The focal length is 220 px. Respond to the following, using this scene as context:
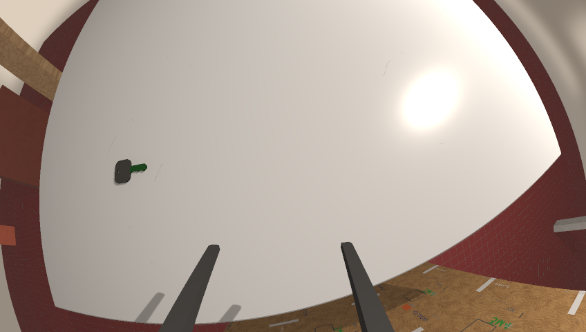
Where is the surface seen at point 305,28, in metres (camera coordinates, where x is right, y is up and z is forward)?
(0.016, 0.170, 0.230)

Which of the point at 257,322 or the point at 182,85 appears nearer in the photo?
the point at 182,85

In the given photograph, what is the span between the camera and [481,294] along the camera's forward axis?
38.9cm

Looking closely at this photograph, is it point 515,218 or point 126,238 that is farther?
point 515,218

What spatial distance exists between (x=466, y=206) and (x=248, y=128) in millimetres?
241

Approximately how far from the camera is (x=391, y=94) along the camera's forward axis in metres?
0.206

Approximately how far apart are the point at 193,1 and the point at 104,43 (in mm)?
198

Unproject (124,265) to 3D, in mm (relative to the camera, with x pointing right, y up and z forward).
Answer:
(-179, -106, 163)

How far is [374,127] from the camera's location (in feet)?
0.644

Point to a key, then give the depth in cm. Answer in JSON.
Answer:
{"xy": [126, 170], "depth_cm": 18.5}

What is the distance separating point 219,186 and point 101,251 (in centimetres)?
17.6

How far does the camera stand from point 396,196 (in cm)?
18.0

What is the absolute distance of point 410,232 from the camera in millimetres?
171

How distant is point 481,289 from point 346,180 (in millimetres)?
702

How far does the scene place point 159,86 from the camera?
0.700 ft

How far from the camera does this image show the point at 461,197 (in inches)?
7.00

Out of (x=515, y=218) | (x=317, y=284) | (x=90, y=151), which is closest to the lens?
(x=317, y=284)

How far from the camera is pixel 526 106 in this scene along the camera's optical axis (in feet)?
0.689
